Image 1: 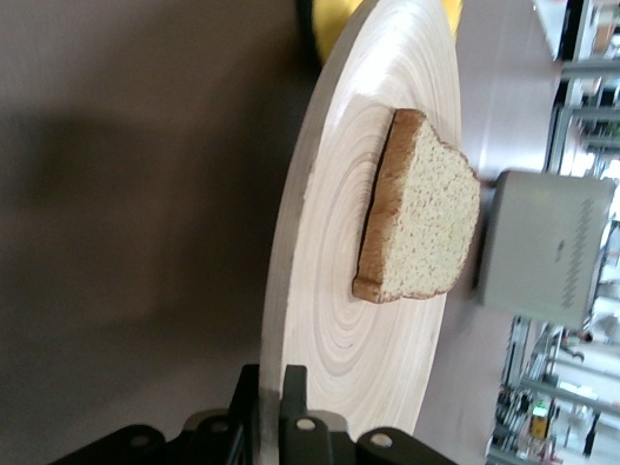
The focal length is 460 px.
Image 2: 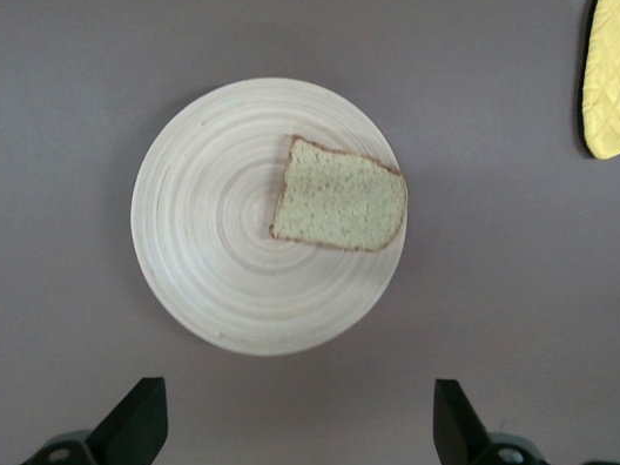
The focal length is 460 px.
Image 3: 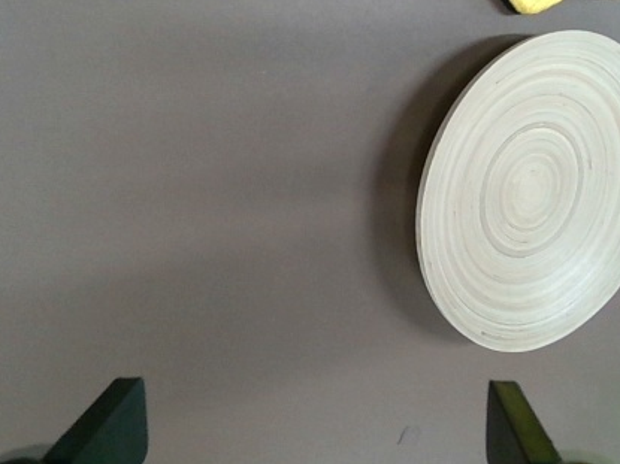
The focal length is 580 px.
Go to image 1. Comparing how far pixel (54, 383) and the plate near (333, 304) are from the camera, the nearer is pixel (54, 383).
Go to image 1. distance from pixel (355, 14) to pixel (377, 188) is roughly 4.4 inches
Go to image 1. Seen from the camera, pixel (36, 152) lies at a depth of 5.8 inches.
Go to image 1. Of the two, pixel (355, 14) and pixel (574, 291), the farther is pixel (574, 291).
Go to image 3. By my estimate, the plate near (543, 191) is 21.2 inches from the camera.
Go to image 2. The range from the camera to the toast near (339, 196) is 20.6 inches.
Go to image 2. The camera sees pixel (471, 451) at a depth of 4.4 inches.
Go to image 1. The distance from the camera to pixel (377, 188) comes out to 10.5 inches.
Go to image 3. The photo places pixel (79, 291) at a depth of 16.1 inches.
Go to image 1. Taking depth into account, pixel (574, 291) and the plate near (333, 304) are 23.7 inches apart.
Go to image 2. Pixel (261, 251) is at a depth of 21.0 inches.
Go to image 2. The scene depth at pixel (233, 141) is 19.6 inches.
